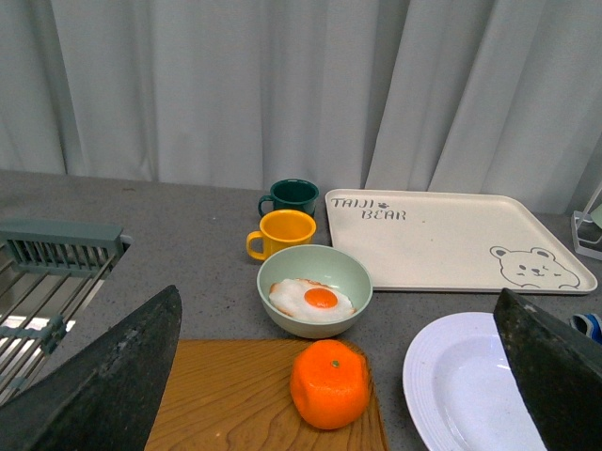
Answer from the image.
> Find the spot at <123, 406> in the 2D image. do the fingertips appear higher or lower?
higher
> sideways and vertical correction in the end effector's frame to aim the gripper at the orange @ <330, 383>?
right by 0.015 m and down by 0.202 m
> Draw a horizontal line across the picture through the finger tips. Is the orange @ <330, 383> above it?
no
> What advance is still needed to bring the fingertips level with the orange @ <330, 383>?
roughly 0.130 m
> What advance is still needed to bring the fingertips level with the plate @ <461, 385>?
roughly 0.178 m
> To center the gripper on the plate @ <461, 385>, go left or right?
right
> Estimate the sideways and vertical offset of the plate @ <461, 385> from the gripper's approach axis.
right by 0.158 m and down by 0.269 m
